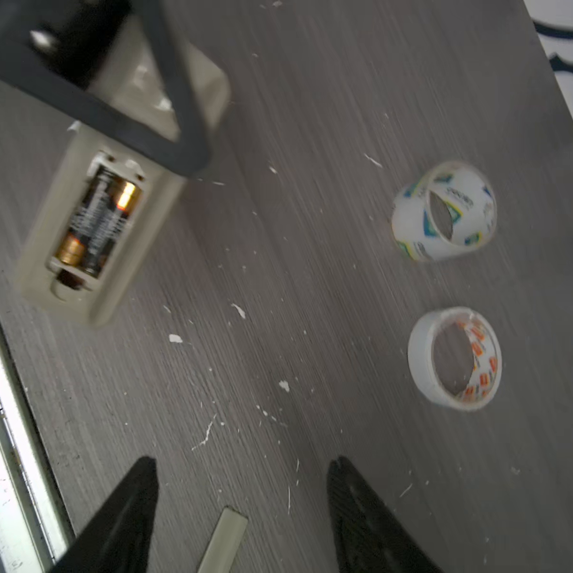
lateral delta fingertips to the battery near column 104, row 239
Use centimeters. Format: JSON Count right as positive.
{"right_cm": -6}

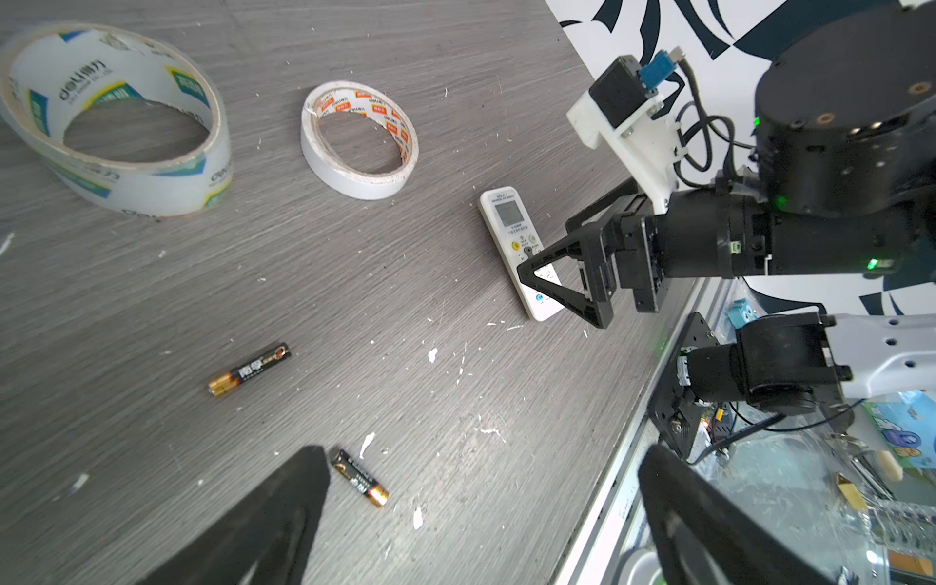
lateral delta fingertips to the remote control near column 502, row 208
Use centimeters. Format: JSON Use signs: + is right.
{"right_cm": 3}

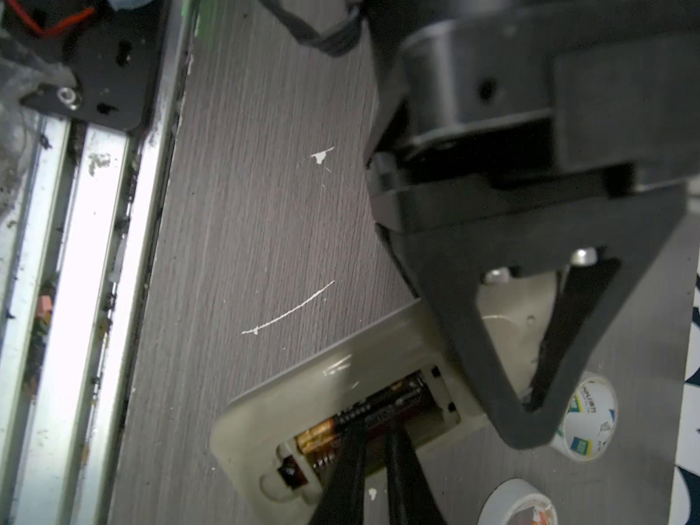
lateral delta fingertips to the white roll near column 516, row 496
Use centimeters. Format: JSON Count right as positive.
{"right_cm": 15}

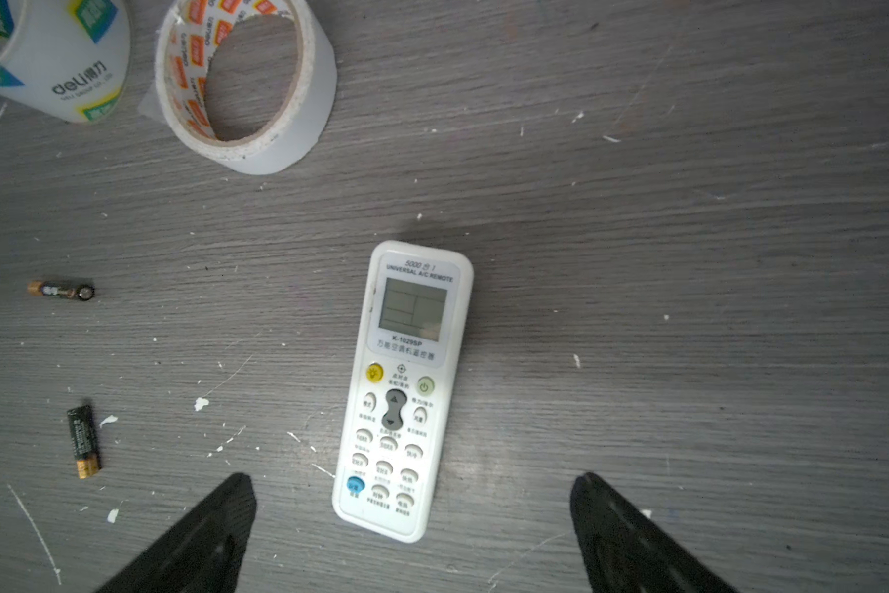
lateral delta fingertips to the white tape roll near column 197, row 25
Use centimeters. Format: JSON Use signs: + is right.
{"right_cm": -11}

